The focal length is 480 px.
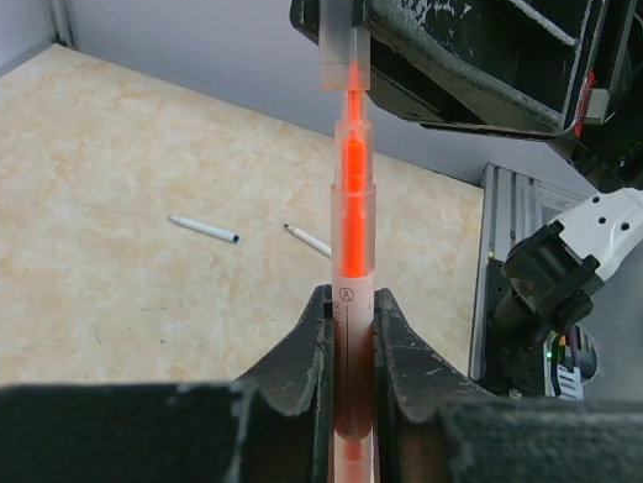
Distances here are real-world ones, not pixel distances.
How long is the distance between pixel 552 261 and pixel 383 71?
1.276ft

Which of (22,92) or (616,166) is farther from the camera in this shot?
(22,92)

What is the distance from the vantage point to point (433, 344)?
0.52 meters

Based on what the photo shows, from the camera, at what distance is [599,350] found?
55.1cm

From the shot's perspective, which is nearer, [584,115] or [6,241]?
[584,115]

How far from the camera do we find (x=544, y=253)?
0.44m

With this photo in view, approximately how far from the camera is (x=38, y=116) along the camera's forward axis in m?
0.66

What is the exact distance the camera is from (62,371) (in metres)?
0.44

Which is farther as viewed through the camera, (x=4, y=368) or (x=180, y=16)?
(x=180, y=16)

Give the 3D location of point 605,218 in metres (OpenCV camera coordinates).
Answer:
(0.257, -0.021, 0.418)

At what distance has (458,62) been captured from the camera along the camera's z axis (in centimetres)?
10.3

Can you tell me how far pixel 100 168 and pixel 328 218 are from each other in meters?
0.29

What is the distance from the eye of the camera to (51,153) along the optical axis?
61.4cm

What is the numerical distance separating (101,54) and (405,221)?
58.4 centimetres

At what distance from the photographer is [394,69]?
0.11m

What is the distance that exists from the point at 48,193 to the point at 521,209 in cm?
62.3

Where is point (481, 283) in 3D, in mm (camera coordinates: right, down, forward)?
(200, 52, 587)
